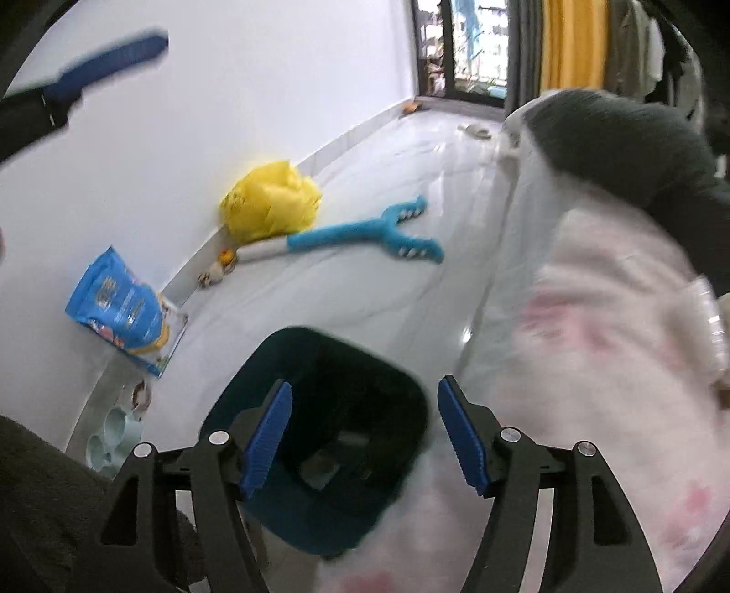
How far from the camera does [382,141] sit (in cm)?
128.6

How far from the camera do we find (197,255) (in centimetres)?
77.5

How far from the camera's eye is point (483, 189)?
0.929 m

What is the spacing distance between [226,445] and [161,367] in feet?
2.583

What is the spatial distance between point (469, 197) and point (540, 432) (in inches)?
38.25

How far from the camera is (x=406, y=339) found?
0.615 metres

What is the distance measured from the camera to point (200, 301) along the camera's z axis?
2.534 ft

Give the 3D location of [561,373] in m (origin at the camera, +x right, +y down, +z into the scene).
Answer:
(0.098, 0.033, 0.112)

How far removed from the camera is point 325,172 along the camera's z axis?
113.1 centimetres

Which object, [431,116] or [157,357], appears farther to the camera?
[431,116]

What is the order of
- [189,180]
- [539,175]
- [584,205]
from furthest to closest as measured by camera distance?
[189,180] > [539,175] > [584,205]

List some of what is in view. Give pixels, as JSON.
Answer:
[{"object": "dark blue trash bin", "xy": [274, 516]}, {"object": "blue packet", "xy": [119, 310]}]

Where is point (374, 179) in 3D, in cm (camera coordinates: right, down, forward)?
(3.9, -51.3, 103.9)

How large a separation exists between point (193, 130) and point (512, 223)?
33.57 inches

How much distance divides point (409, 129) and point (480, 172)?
630 millimetres

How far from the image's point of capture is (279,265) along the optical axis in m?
0.807

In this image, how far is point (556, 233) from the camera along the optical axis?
16.6 centimetres

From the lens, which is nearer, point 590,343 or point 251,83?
point 590,343
